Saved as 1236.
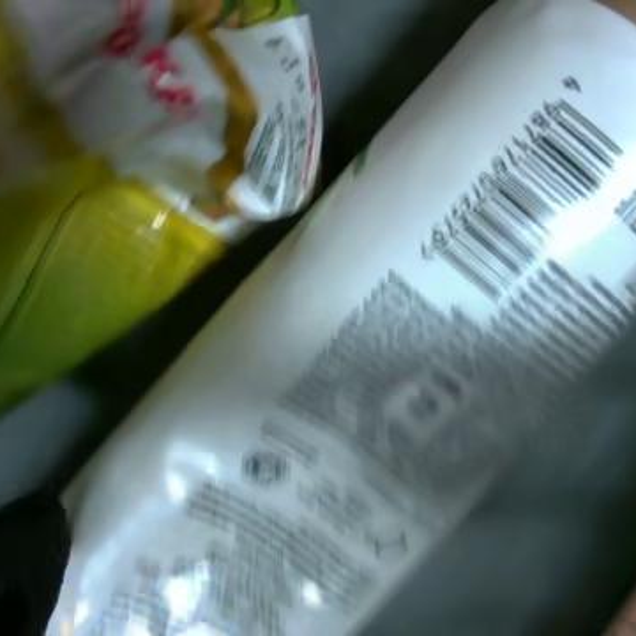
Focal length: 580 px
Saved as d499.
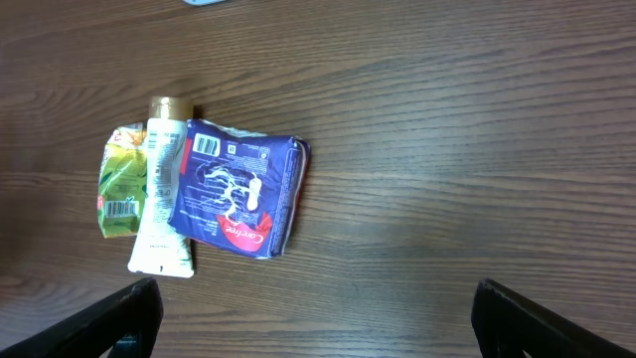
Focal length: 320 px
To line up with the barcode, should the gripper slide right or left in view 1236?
right
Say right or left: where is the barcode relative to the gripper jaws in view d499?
left
